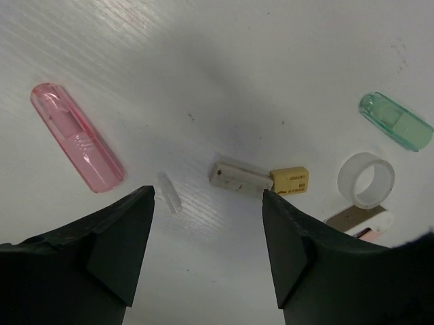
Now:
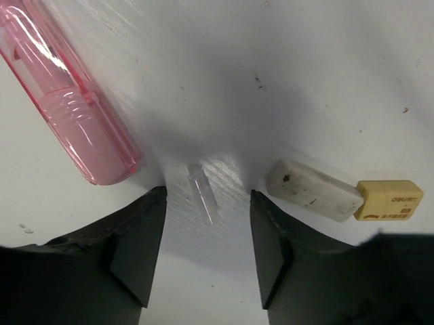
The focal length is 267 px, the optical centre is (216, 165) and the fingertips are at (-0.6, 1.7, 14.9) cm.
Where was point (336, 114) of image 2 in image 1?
[243, 129]
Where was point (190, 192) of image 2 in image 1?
[160, 191]
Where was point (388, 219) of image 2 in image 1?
[294, 193]
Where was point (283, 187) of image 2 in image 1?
[218, 178]
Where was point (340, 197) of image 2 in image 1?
[257, 181]
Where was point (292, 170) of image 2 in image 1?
[222, 167]
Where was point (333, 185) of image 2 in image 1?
[251, 174]
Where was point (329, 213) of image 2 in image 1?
[253, 194]
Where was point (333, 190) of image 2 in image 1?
[252, 177]
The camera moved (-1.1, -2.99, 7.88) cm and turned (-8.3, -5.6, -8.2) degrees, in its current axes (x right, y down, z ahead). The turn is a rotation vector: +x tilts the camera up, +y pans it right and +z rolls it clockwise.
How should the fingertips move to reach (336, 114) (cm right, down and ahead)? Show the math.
Same point in image 1: (243, 129)
Lens distortion: small
With the camera's turn undone = (243, 129) rotated by (8.3, 5.6, 8.2) degrees = (279, 94)
Disparity in x = 279 - 336 = -57 px
Pixels from centre = 279 - 216 = 63 px
Depth = (focal length × move right - pixels from centre × move ahead) / disparity = (267 × (-1.1) - 63 × 7.88) / (-57) = (-293.7 - 496.44) / (-57) = -790.14 / (-57) = 13.9 cm
Right of the camera = (x - centre x) × depth / focal length = (336 - 216) × 13.9 / 267 = 6.2 cm
Down from the camera = (y - centre y) × depth / focal length = (114 - 165) × 13.9 / 267 = -2.7 cm
Offset = (right, down, depth) - fingertips = (6.2, -2.7, 13.9) - (-0.6, 1.7, 14.9) = (6.8, -4.4, -1.0) cm
Is that point where the fingertips would close? no
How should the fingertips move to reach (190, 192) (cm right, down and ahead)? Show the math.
Same point in image 1: (160, 191)
Lens distortion: small
With the camera's turn undone = (160, 191) rotated by (8.3, 5.6, 8.2) degrees = (186, 146)
Disparity in y = 146 - 192 = -46 px
Pixels from centre = 146 - 165 = -19 px
Depth = (focal length × move down - pixels from centre × move ahead) / disparity = (267 × (-2.99) - (-19) × 7.88) / (-46) = (-798.33 - (-149.72)) / (-46) = -648.61 / (-46) = 14.1 cm
Right of the camera = (x - centre x) × depth / focal length = (190 - 216) × 14.1 / 267 = -1.4 cm
Down from the camera = (y - centre y) × depth / focal length = (192 - 165) × 14.1 / 267 = 1.4 cm
Offset = (right, down, depth) - fingertips = (-1.4, 1.4, 14.1) - (-0.6, 1.7, 14.9) = (-0.8, -0.3, -0.8) cm
Is that point where the fingertips would close? yes
